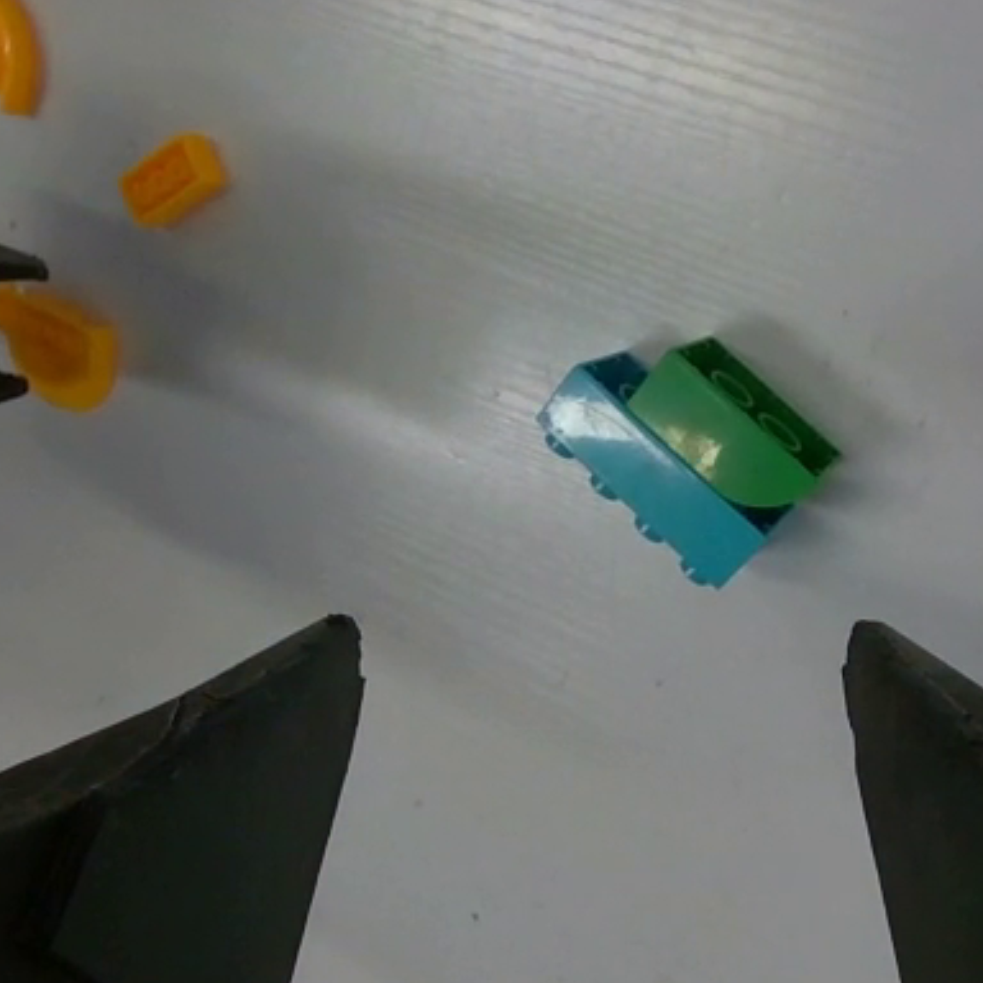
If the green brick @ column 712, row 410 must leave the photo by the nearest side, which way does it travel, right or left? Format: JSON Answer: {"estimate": "right"}
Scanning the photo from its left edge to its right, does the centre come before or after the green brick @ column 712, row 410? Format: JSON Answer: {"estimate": "before"}
